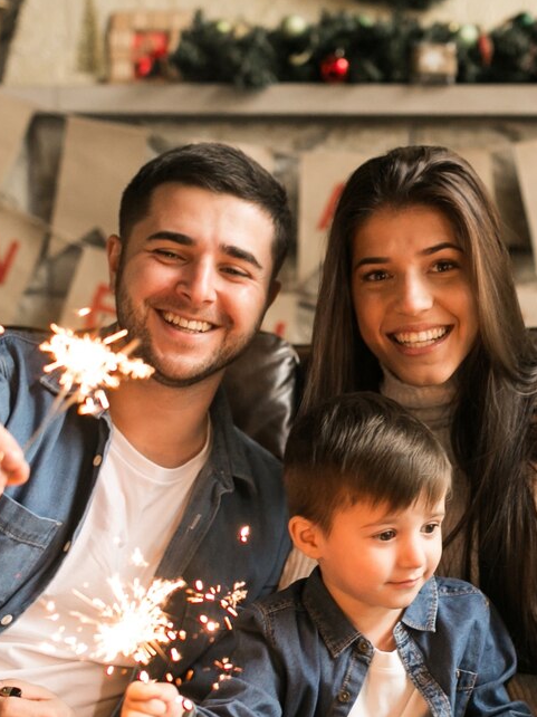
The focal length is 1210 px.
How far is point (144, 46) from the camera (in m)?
3.43
